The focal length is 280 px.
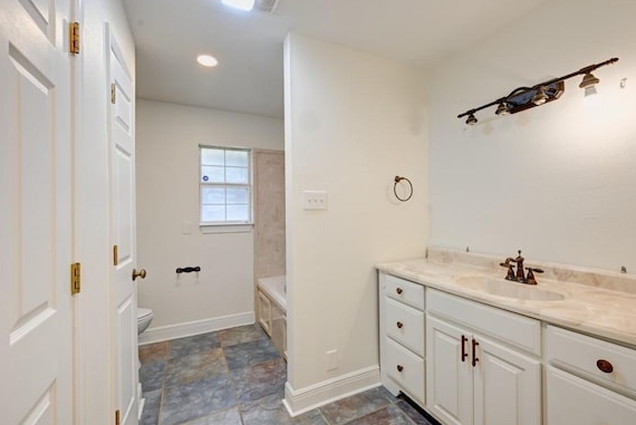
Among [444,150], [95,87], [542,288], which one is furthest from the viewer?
[444,150]

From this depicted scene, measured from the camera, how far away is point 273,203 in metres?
3.37

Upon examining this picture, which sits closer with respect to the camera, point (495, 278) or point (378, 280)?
point (495, 278)

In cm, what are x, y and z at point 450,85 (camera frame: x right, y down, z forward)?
(104, -100, 214)

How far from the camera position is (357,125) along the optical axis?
200 centimetres

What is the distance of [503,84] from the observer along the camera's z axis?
5.91 ft

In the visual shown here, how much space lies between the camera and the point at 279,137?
11.2 feet

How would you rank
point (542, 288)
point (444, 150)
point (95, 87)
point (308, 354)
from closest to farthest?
point (95, 87) < point (542, 288) < point (308, 354) < point (444, 150)

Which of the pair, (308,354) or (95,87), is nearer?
(95,87)

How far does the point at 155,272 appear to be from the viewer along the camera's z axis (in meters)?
2.86

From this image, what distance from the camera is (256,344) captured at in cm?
272

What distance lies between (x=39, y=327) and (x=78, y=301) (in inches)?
9.4

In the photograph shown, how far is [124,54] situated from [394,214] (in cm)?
200

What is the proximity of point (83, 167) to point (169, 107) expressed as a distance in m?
2.23

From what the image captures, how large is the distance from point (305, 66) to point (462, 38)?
43.9 inches

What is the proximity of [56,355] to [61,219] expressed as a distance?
40 cm

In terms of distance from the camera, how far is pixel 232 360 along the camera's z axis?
2.41 metres

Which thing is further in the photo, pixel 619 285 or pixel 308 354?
pixel 308 354

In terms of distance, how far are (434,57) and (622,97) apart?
1179 millimetres

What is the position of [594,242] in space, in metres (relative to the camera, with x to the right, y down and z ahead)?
(1.44, 0.16, 1.42)

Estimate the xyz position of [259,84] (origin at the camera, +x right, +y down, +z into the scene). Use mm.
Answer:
(-523, -1162, 2519)

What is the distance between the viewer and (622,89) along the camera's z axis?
4.31 feet

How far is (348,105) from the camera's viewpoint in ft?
6.46
